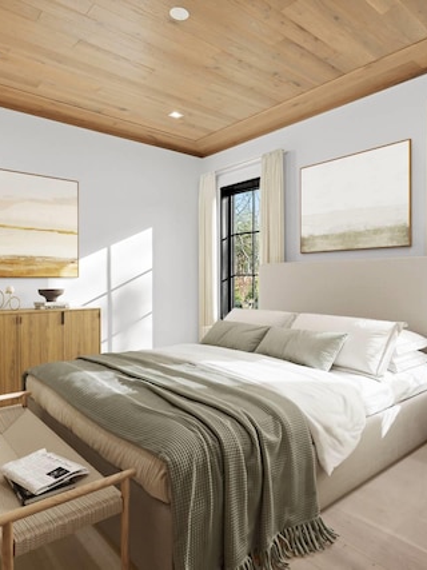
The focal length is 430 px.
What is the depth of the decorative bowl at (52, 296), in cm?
406.2
